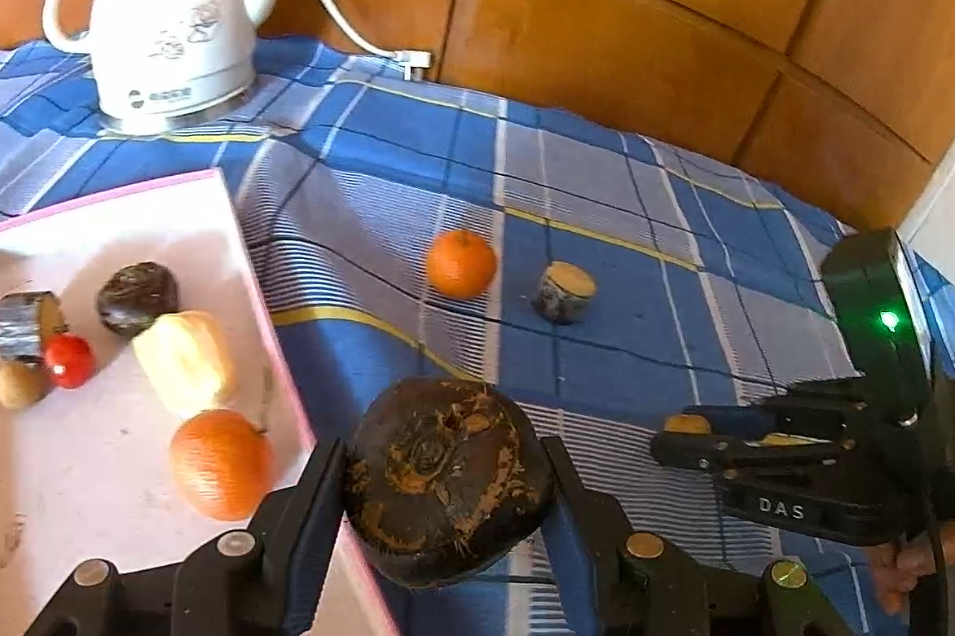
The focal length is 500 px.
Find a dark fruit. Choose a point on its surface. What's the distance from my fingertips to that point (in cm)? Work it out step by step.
Where the fingertips would meet: pixel (436, 447), depth ≈ 13.1 cm
Dark fruit: pixel (448, 478), depth ≈ 9.2 cm
Ahead = object depth − fingertip depth = 9.2 − 13.1 = -3.9 cm
Right of the fingertips ≈ 0.2 cm
Down from the fingertips ≈ -0.4 cm
Total distance = √(ahead² + right² + down²) = √((-3.9)² + 0.2² + (-0.4)²) = 3.9 cm
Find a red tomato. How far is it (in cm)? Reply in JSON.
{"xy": [68, 357], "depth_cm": 18.0}
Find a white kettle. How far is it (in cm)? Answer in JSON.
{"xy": [177, 15], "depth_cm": 29.0}
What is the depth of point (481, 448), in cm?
9.6
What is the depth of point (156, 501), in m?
0.17
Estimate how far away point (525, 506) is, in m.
0.09
